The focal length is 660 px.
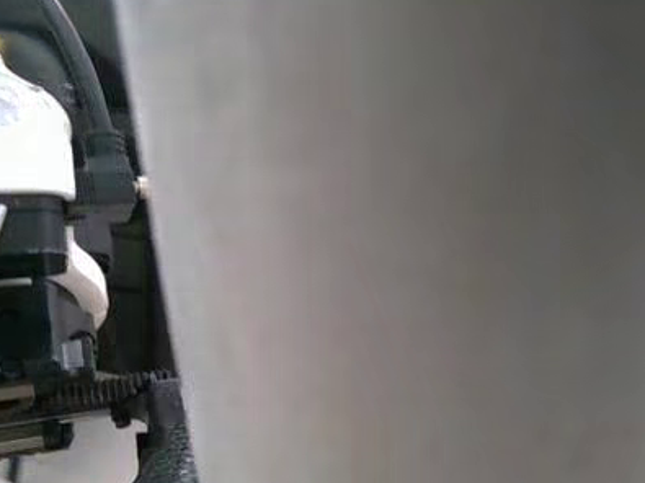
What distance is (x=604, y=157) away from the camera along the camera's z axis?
41 mm

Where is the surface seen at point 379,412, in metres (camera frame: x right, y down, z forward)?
(0.004, 0.013, 0.049)

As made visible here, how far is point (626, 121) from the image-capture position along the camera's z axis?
40mm

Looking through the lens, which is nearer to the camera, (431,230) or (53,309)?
(431,230)

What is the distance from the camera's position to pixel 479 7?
4.0 cm

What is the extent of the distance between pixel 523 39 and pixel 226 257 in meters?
0.027

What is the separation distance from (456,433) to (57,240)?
12.9 cm

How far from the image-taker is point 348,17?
0.042 m

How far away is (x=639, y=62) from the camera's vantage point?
39 millimetres

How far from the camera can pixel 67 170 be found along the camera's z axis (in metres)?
0.153

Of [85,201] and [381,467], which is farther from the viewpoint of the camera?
[85,201]

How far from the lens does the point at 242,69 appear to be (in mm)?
46

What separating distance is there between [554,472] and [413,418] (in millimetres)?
12

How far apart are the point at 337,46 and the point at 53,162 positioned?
12.5 cm

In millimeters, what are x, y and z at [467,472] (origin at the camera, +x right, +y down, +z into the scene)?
(11, 18, 49)

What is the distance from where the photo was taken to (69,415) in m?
0.181

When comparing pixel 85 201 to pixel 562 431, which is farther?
pixel 85 201

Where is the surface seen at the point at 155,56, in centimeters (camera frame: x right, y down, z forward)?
(-1.2, -1.4, 5.1)

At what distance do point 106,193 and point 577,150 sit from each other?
0.474 feet

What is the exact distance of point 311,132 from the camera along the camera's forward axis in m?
0.045

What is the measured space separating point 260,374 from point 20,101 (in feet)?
0.647
